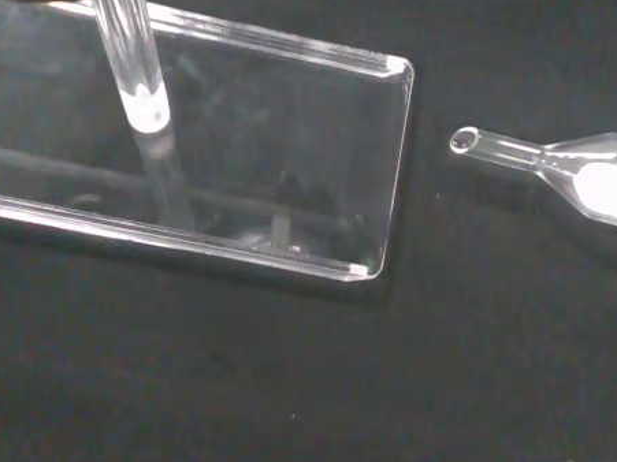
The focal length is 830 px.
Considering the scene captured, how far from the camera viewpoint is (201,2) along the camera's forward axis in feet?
1.147

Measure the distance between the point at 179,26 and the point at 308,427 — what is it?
16.8 cm

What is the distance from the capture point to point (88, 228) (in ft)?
1.036

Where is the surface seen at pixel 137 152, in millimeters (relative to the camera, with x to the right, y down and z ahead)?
(-65, -30, 326)

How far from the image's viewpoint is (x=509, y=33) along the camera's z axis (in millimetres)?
357

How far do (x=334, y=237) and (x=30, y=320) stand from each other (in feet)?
0.371

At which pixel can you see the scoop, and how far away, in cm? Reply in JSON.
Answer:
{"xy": [606, 181], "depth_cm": 32.8}

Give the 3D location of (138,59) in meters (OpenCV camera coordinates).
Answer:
(-0.056, -0.057, 0.281)

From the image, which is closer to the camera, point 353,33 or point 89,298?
point 89,298

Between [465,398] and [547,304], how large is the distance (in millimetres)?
50

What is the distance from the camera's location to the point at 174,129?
330mm

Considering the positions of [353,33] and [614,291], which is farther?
[353,33]

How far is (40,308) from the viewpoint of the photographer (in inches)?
12.05

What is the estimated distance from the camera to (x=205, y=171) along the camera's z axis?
0.326m

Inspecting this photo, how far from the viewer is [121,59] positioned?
27.9cm

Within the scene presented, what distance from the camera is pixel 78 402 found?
0.297m

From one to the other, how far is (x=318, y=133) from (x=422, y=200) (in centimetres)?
5.0

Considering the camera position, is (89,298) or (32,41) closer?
(89,298)
